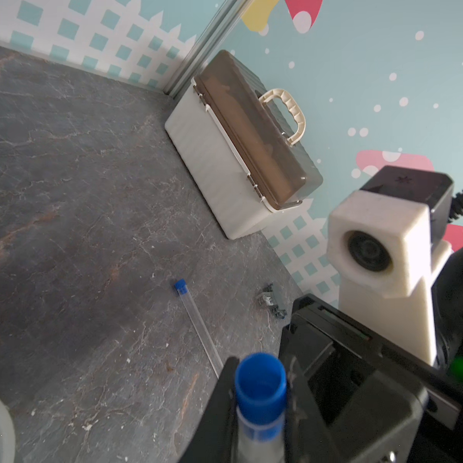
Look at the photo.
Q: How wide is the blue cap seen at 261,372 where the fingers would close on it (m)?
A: 0.015 m.
